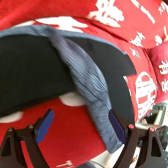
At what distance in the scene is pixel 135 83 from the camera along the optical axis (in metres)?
0.328

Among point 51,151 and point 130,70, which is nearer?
point 51,151

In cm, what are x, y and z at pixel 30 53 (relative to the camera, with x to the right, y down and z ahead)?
(-11.4, -6.8, 13.5)

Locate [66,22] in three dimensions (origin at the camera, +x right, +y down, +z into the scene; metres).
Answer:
(-0.057, -0.209, 0.205)

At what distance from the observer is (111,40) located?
308 millimetres

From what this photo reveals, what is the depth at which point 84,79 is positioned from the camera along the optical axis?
0.156 meters

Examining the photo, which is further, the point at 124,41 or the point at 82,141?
the point at 124,41

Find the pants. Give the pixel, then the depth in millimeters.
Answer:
[88, 82], 157 millimeters

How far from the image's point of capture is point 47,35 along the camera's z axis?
16.0cm

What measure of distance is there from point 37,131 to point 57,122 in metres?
0.081

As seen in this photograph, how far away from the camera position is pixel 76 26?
0.225 m

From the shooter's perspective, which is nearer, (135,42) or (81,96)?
(81,96)

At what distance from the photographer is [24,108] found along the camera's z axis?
10.8 cm

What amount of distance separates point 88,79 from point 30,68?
0.117 m

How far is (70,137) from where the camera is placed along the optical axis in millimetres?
140

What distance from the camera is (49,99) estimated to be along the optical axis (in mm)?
135

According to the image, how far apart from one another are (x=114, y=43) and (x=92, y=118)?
12.66 inches

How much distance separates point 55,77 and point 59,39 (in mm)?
91
